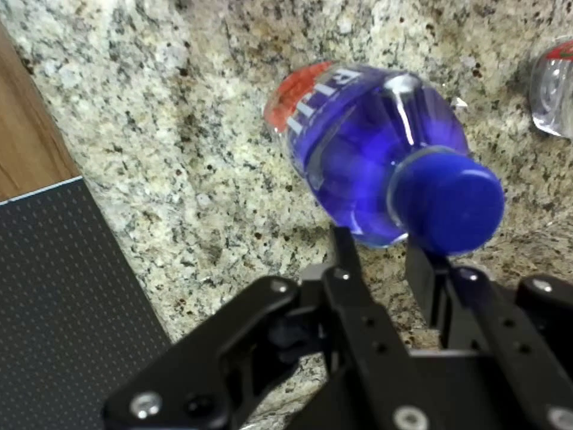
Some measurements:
From the viewpoint of this photo, the spot at (441, 232) is 127 millimeters away.
From the viewpoint of this photo, the spot at (86, 350) is 1297 millimeters away.
From the viewpoint of this photo, the spot at (269, 340) is 115 millimeters away.
From the viewpoint of this photo, the spot at (409, 132) is 151 millimeters away.
